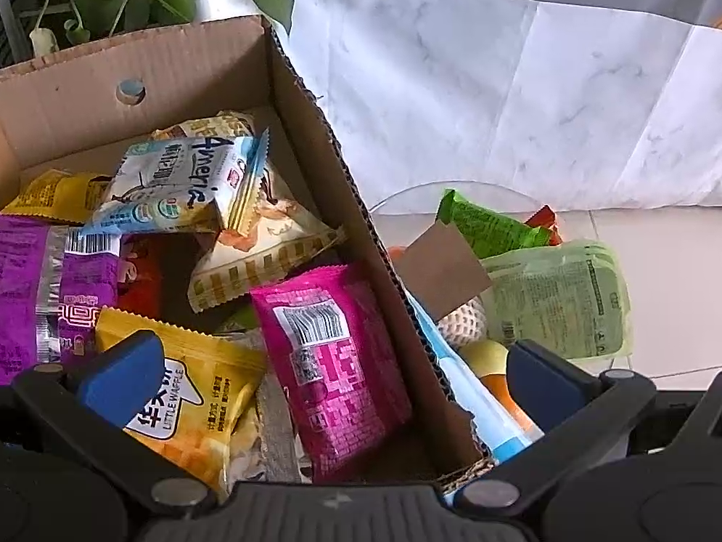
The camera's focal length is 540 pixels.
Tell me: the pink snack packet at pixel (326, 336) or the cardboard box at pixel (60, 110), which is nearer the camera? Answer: pink snack packet
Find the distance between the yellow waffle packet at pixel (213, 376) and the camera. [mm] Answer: 195
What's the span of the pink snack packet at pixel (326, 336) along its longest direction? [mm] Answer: 74
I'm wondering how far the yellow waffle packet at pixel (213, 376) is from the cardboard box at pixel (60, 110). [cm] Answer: 21.4
